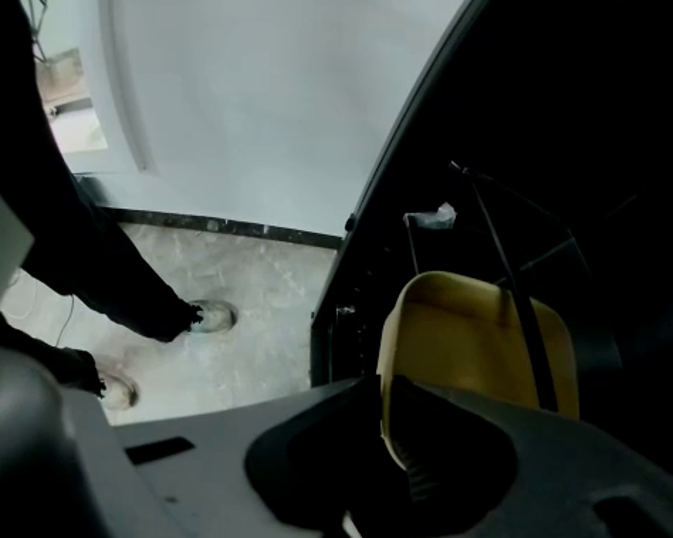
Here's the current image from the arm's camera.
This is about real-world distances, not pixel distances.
pixel column 297, row 260 / pixel column 283, row 124 distance ... 46.7 cm
distance pixel column 202, row 361 to pixel column 310, row 244 ... 53.9 cm
deeper object, pixel column 202, row 361 vs pixel column 310, row 244 ... Pixel column 310, row 244
more distant: pixel column 340, row 176 or pixel column 297, row 260 ... Pixel column 297, row 260
camera distance pixel column 293, row 247 minus pixel column 283, row 124 ... 38.4 cm
distance from camera to pixel column 217, row 401 ... 53.5 cm
estimated 3D distance, pixel column 217, row 401 to pixel column 340, row 176 ... 71.5 cm
